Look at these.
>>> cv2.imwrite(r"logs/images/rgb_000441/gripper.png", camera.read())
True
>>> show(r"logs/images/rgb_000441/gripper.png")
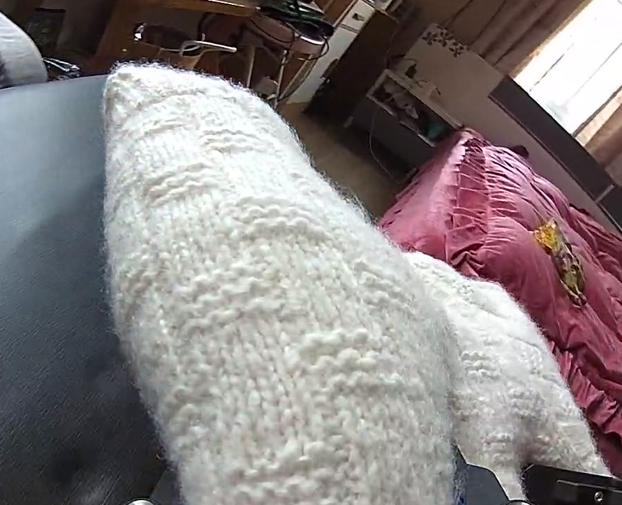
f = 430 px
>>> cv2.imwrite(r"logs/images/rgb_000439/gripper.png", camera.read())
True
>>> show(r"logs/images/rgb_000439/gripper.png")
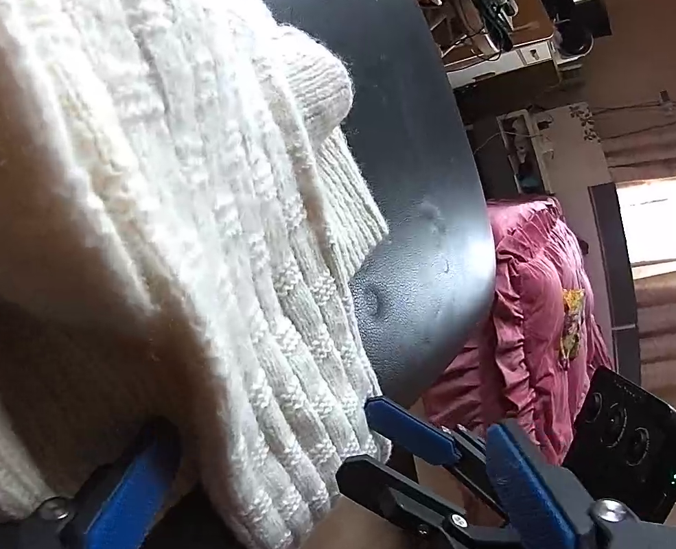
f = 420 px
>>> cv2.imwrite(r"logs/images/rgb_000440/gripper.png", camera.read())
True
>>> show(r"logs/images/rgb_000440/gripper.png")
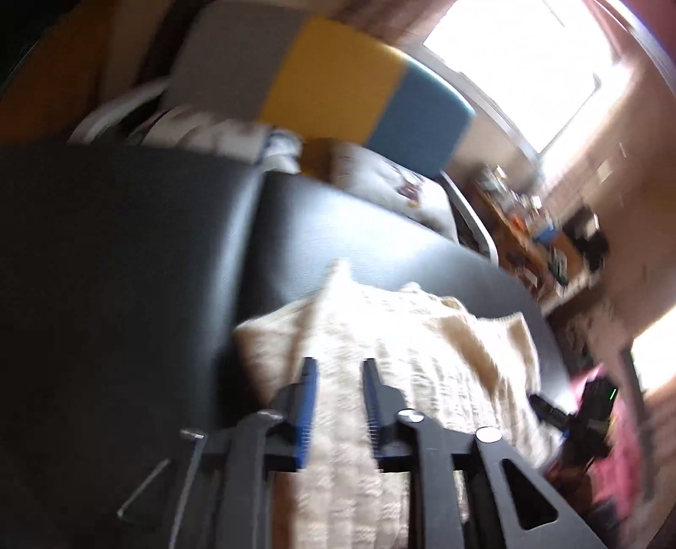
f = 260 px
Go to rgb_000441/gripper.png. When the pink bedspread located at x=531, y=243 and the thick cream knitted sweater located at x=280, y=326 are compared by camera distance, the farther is the pink bedspread.
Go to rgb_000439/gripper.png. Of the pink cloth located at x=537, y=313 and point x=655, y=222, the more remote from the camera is point x=655, y=222.
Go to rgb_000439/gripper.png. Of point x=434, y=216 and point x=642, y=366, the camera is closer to point x=434, y=216.
